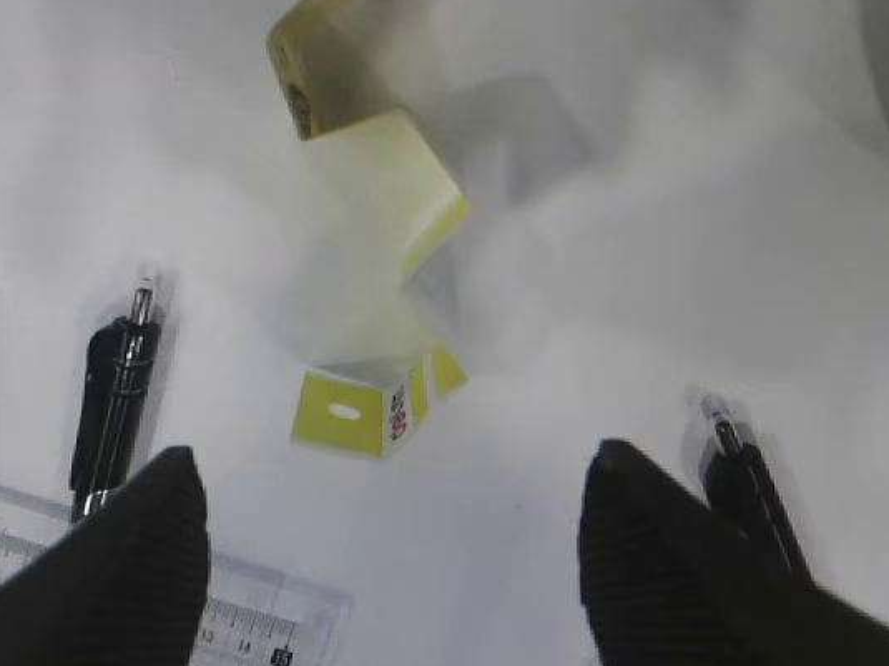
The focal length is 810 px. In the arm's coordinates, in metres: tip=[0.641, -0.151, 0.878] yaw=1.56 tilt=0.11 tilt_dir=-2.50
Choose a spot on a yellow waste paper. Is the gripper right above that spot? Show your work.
Yellow waste paper: pixel (368, 261)
Spot straight below the gripper: (403, 285)
Offset right in the image ≈ -0.008 m
Offset up in the image ≈ 0.006 m
Image right, in the arm's axes = (cos(yaw), sin(yaw)) = (cos(1.56), sin(1.56)) = (0.011, 1.000)
Image up, in the arm's axes = (-sin(yaw), cos(yaw)) = (-1.000, 0.011)
Move = offset right × image right + offset up × image up = -0.008 × (0.011, 1.000) + 0.006 × (-1.000, 0.011) = (-0.006, -0.008) m
Target = tip + move = (0.641, -0.151) + (-0.006, -0.008) = (0.635, -0.159) m
Distance to move = √((-0.006)² + (-0.008)²) = 0.010 m
Lined up (within 0.02 m)? 0.010 < 0.02, so yes
